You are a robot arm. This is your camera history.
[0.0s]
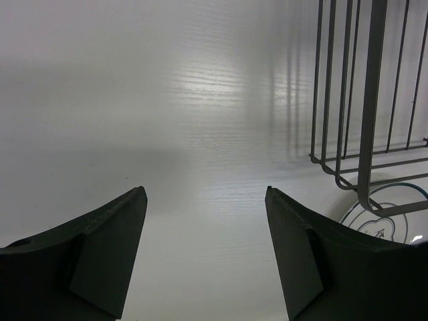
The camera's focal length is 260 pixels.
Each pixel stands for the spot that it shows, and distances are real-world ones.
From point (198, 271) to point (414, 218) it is 12 inches.
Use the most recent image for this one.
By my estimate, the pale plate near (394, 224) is 14 inches from the camera.
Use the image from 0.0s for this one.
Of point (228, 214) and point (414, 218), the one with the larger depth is point (414, 218).
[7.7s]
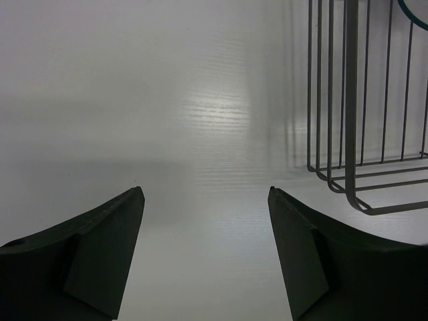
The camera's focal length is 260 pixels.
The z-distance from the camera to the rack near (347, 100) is 8 inches.
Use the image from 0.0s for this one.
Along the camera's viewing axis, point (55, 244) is 3 inches out.
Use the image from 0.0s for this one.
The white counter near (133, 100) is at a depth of 9 inches.
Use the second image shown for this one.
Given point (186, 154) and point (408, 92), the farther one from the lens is point (408, 92).
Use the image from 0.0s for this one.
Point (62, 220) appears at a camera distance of 10 inches.
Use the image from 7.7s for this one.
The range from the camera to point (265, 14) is 11 inches.
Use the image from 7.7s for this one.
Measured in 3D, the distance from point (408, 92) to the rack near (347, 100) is 8 inches.
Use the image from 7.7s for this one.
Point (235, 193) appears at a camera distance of 12 inches.
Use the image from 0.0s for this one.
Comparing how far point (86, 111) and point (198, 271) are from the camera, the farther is point (198, 271).
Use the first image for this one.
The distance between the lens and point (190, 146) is 10 inches.
